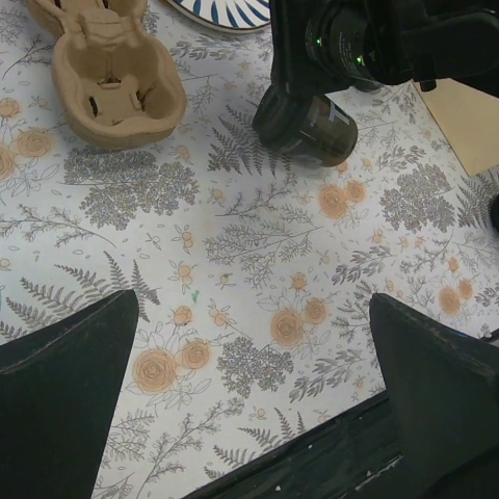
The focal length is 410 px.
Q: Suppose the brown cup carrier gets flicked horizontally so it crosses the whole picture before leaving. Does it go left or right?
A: Right
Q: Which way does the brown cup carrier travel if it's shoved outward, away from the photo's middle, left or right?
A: Left
